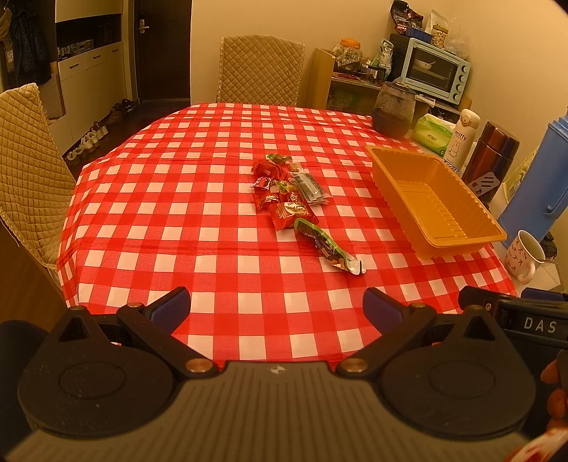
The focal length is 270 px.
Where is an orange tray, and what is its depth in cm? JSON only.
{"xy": [442, 219], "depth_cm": 45.9}
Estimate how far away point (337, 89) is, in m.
1.451
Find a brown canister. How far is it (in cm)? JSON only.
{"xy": [496, 150], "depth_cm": 46.9}
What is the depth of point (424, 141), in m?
0.725
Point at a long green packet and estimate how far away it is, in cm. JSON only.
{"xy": [326, 246], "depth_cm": 34.4}
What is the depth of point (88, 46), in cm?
169.7
